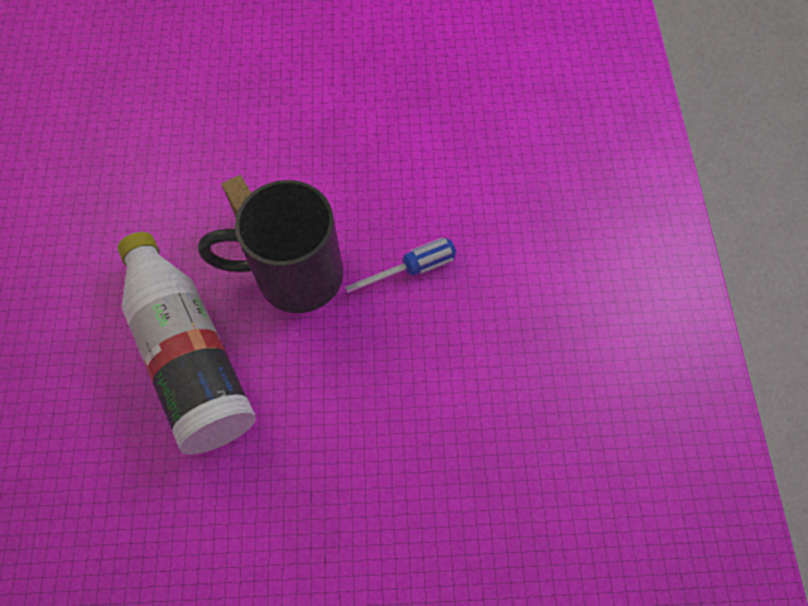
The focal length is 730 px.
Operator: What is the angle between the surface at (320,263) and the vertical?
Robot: 0 deg
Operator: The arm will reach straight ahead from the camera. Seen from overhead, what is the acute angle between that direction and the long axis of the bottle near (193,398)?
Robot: 27 deg
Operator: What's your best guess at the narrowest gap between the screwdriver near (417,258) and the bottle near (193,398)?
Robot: 10.8 cm
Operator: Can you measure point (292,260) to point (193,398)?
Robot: 11.9 cm
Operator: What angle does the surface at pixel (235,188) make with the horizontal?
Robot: 1 deg
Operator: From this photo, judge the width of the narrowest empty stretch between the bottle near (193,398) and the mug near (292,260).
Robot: 1.7 cm
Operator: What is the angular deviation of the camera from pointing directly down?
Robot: 24 deg
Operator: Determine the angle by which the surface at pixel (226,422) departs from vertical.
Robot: 1 deg
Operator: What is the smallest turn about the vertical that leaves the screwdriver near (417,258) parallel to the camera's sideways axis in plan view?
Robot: 24 deg
